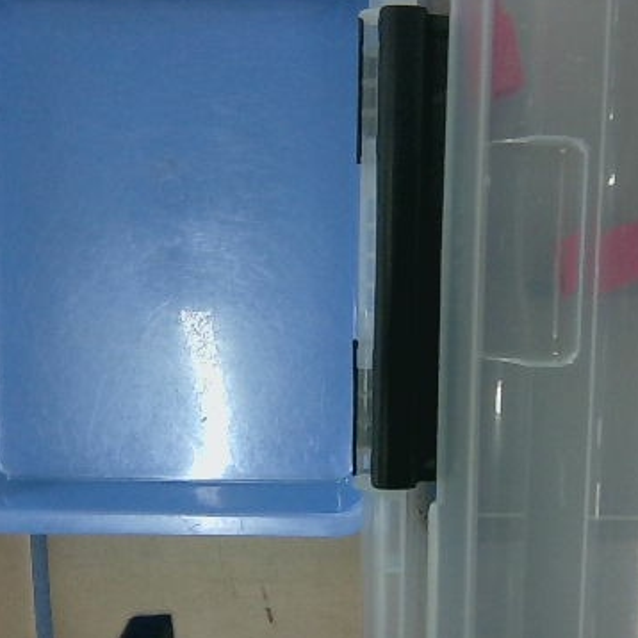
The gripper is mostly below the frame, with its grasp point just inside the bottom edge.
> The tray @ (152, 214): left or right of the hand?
Left.
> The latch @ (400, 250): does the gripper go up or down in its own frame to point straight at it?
Shift up.
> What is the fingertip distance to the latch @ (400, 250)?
17.0cm in a straight line.
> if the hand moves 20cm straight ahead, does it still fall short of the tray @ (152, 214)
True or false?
True.
